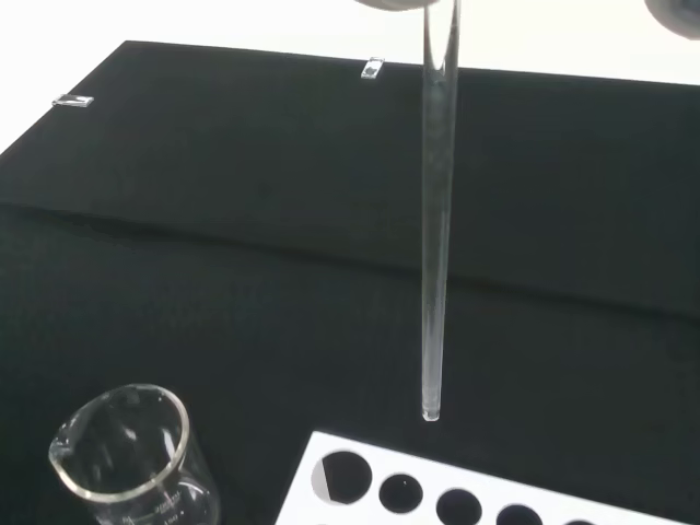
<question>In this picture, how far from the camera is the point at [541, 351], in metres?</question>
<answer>0.497</answer>
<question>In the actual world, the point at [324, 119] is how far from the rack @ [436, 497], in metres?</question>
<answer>0.498</answer>
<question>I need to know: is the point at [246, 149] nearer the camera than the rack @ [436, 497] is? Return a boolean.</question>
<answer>False</answer>
